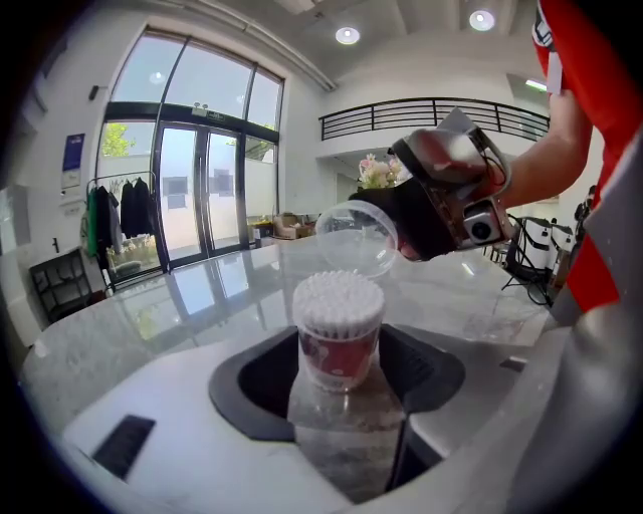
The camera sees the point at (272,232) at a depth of 2.959 metres.
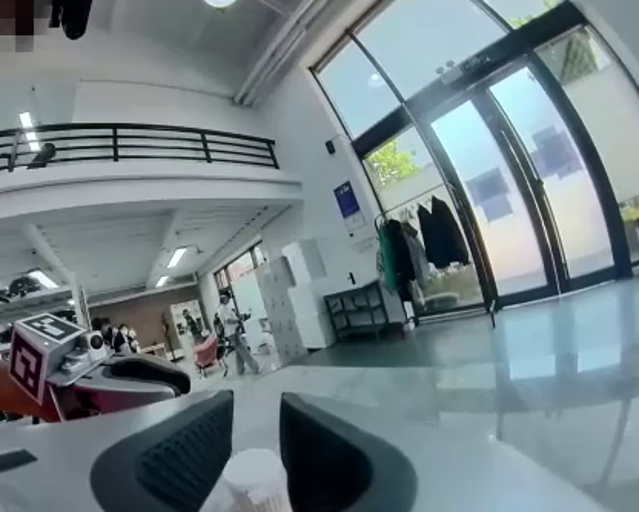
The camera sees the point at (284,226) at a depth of 3.819 metres.
